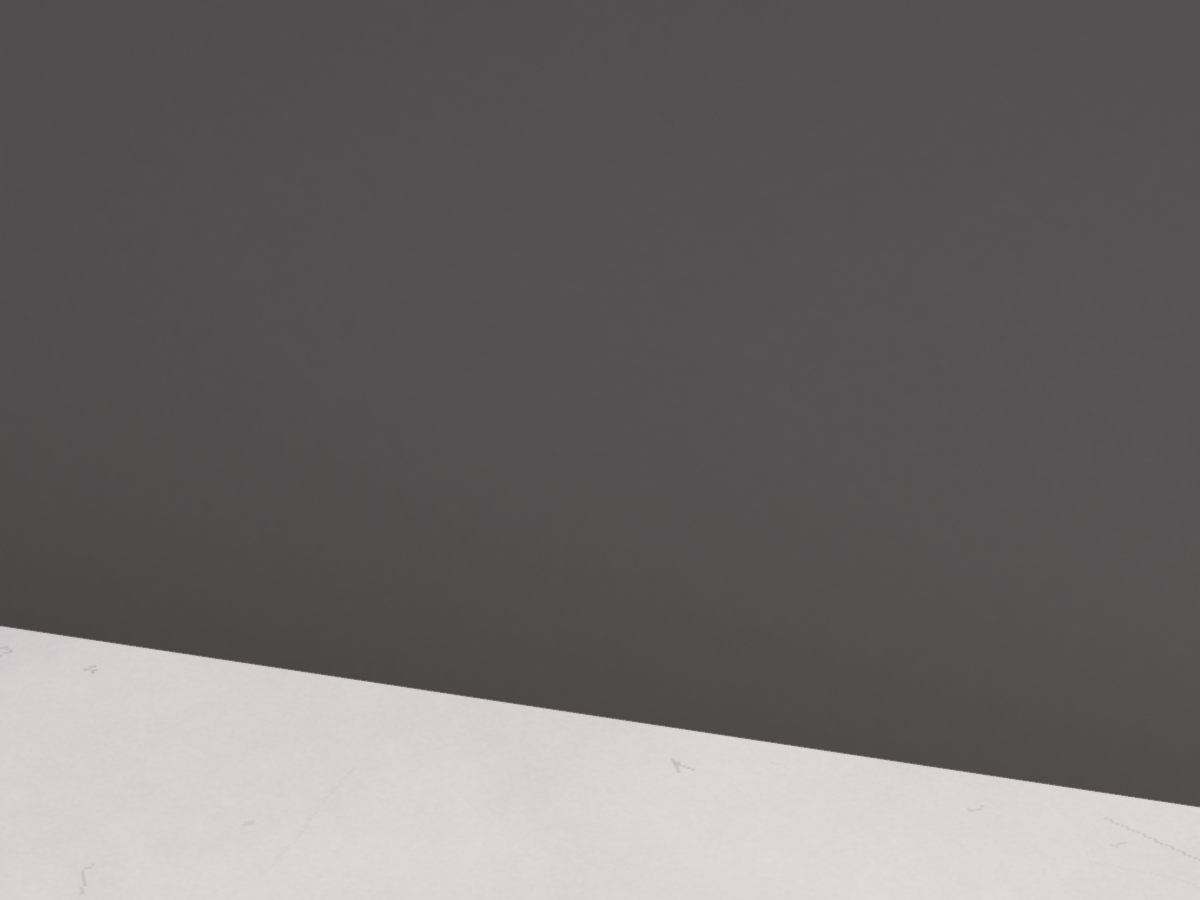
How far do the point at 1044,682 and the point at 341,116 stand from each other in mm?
113

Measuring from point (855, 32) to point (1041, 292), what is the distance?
3.8 cm

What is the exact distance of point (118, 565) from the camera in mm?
408

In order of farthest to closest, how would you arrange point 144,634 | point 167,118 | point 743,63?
point 144,634, point 167,118, point 743,63

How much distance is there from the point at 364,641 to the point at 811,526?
0.067 metres

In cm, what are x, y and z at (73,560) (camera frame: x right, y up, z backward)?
(-7.2, -1.5, -40.9)

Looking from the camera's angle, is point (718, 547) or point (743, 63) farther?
point (718, 547)

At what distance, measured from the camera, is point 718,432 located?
371 millimetres

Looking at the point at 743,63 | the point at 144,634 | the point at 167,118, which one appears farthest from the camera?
the point at 144,634

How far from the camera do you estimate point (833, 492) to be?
0.371 metres

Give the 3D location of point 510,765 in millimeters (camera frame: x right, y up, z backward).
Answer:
(-12, -41, -390)

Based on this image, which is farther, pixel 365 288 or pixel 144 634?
pixel 144 634

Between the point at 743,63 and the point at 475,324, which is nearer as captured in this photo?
the point at 743,63

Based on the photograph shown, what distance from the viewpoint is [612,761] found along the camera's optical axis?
39.0 centimetres

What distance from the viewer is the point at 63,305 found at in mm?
388

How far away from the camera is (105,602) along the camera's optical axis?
41.2 cm

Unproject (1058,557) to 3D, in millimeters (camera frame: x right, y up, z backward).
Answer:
(56, -13, -367)

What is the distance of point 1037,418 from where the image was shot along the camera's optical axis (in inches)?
14.10

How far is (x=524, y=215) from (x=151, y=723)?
0.294 feet

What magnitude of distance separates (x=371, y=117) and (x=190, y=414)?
0.174 feet

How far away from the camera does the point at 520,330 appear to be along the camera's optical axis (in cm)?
37.1

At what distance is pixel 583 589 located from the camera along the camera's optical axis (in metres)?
0.389

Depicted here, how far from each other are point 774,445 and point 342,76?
0.228 feet
